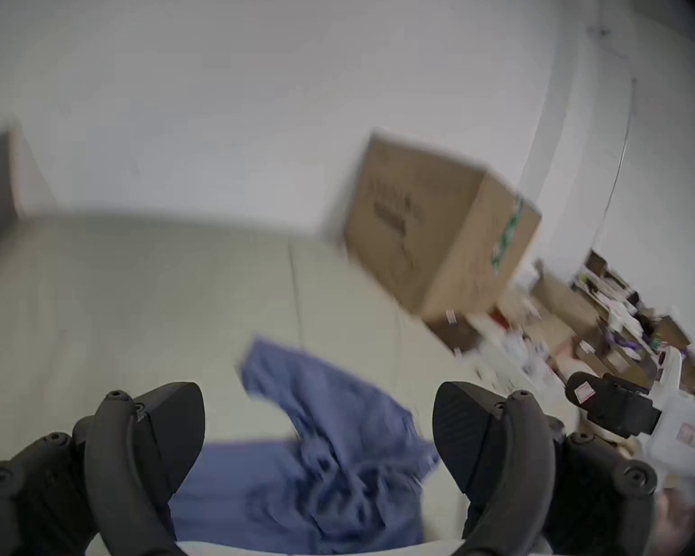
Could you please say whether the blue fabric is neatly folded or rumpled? It is rumpled.
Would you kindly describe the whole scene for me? Two dark gripper fingers frame a piece of blue fabric lying on a pale surface. Behind it are a large cardboard box and a white wall. On the right there is a cluttered area with more boxes and assorted items.
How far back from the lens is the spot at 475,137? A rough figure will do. ~128 cm
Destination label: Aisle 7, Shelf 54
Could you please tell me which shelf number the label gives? The label gives shelf number 54.
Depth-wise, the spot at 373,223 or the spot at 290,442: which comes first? the spot at 290,442
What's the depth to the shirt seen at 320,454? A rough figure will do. ~35 cm
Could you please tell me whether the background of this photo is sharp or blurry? The background is rather blurry.
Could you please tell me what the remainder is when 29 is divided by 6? The remainder is 5.
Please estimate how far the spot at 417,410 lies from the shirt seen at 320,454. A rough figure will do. ~24 cm
